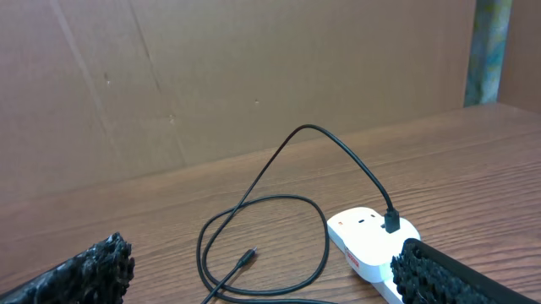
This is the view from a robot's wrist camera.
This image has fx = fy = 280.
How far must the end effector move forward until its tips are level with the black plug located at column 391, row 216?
13.5 cm more.
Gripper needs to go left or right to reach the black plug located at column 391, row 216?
Hmm, right.
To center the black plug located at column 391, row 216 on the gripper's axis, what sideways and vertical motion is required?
Go 11.4 cm right and 9.0 cm down.
